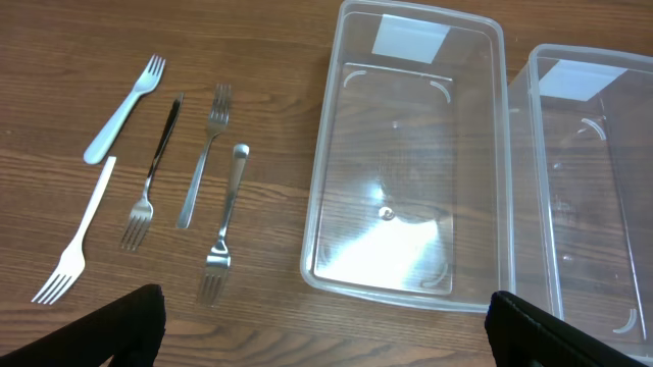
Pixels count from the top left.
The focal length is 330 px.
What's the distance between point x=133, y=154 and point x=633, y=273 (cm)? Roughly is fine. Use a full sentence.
The segment joining point x=133, y=154 and point x=633, y=273 has a length of 61 cm.
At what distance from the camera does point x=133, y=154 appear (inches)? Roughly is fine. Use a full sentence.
The camera is separated from point x=133, y=154 by 16 in.
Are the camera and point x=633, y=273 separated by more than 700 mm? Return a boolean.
False
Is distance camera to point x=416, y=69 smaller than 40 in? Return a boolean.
True
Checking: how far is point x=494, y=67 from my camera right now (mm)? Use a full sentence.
Point x=494, y=67 has a depth from the camera of 366 mm.
